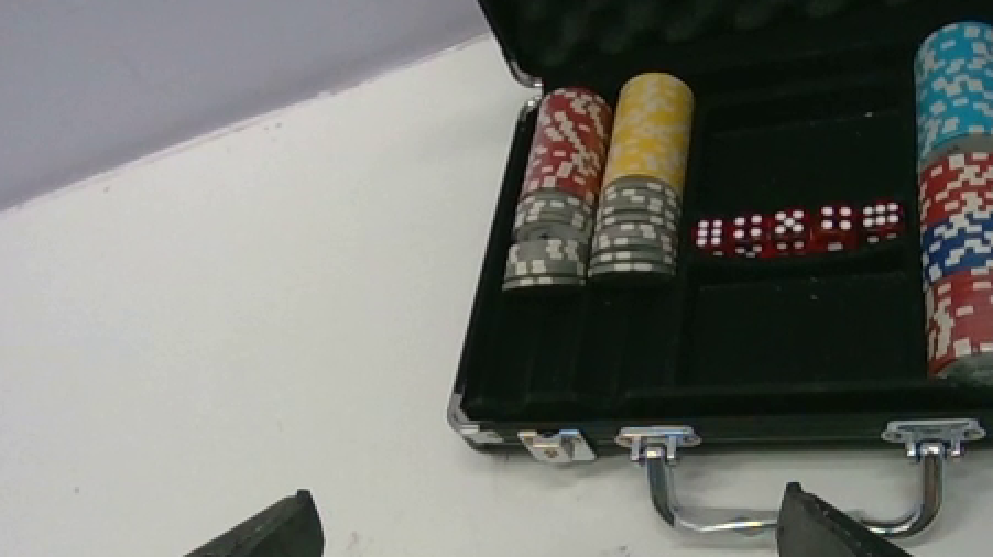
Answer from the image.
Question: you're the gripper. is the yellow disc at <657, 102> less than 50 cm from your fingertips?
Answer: Yes

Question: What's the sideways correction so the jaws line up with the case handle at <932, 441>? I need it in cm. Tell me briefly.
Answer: Should be 13.3 cm right.

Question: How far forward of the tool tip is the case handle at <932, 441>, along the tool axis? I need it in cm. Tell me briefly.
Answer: 10.8 cm along the approach axis.

